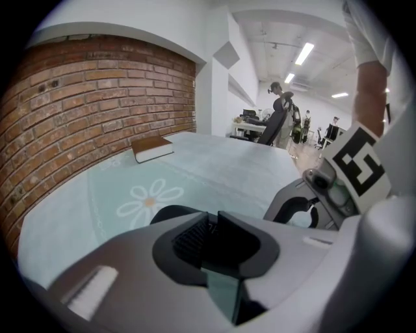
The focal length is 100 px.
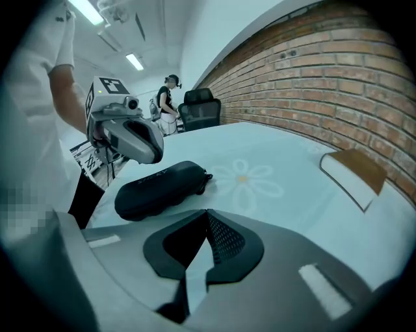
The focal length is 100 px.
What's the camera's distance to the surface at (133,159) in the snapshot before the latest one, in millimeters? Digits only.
361

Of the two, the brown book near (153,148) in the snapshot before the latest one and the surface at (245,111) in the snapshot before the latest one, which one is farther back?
surface at (245,111) in the snapshot before the latest one

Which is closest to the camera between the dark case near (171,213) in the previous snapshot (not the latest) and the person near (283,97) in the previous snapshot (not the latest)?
dark case

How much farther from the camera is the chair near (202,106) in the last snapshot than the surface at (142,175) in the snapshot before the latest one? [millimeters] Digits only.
757

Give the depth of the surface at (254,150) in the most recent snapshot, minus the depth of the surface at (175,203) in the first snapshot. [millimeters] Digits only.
102

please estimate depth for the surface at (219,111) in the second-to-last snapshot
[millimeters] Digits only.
956

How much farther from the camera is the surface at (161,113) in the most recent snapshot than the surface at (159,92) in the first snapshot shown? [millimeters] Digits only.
706

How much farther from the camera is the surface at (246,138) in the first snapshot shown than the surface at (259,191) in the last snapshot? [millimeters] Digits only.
950

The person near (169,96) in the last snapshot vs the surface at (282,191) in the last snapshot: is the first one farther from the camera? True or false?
true

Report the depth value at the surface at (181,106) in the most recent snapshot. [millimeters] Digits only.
1027

